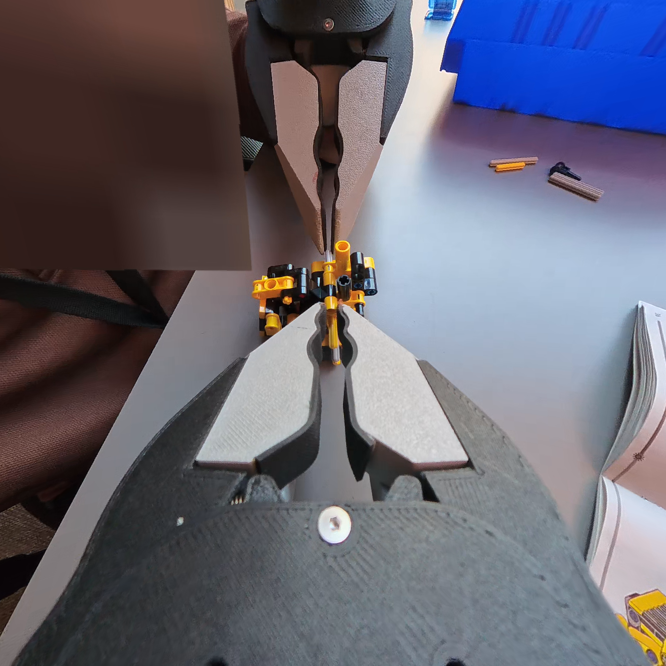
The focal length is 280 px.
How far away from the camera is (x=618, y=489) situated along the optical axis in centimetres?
13.7

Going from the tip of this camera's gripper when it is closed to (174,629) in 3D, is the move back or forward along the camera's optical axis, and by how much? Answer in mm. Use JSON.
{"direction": "back", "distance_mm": 114}

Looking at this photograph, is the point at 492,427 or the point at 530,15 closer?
the point at 492,427

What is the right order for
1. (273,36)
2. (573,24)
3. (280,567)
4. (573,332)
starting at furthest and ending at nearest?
(573,24)
(573,332)
(273,36)
(280,567)

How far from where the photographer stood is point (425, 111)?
289 mm

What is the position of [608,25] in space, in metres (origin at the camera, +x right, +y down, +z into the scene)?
(0.203, -0.226, 0.205)

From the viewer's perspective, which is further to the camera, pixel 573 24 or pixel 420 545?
pixel 573 24

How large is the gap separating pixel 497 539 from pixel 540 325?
173 millimetres

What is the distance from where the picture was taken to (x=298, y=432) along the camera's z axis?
70 mm

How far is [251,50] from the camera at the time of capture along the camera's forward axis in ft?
0.50

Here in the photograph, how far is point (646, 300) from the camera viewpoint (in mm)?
182

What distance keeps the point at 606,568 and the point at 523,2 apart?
1.203ft

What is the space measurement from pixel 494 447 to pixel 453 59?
1.134ft

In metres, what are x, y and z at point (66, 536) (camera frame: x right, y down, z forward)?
(-0.139, 0.106, 0.146)

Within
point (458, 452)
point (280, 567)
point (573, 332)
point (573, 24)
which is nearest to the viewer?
point (280, 567)

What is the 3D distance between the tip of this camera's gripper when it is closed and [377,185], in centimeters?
15.5

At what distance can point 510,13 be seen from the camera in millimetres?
220

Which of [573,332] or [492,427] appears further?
[573,332]

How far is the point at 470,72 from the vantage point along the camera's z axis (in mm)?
262

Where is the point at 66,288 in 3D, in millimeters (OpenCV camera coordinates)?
(-171, -29, 180)

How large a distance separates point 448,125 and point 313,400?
32.2 centimetres

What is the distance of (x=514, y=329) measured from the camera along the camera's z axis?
18.0cm

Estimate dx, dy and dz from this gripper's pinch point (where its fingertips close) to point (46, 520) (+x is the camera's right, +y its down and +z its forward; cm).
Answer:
(-36.3, 25.2, 20.1)

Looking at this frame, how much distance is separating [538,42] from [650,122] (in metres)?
0.12

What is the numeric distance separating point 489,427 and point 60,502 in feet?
1.34

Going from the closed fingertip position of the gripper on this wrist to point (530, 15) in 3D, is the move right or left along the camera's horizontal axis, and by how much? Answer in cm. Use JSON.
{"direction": "right", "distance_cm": 15.3}

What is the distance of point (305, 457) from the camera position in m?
0.07
